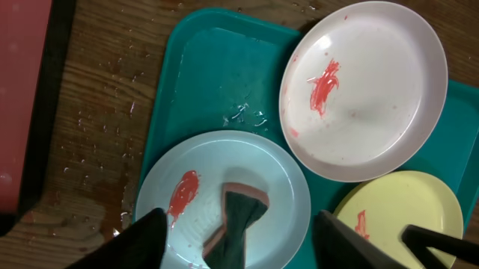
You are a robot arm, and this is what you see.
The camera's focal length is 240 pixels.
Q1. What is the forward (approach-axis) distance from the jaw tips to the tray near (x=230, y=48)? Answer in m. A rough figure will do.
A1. 0.19

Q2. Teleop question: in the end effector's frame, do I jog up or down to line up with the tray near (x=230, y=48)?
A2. up

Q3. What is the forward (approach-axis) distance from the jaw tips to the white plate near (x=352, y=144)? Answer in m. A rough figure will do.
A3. 0.18

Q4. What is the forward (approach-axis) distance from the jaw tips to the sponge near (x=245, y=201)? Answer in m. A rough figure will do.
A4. 0.12

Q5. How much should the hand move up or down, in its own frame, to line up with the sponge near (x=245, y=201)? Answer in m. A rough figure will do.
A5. 0.10 down

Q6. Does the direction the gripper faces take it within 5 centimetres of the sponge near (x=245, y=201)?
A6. No.

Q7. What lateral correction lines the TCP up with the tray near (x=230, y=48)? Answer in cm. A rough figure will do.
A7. 1 to the left

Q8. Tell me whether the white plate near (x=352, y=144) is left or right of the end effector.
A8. right

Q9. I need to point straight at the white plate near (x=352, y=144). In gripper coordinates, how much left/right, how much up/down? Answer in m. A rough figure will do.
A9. 0.13 to the right, then 0.06 down

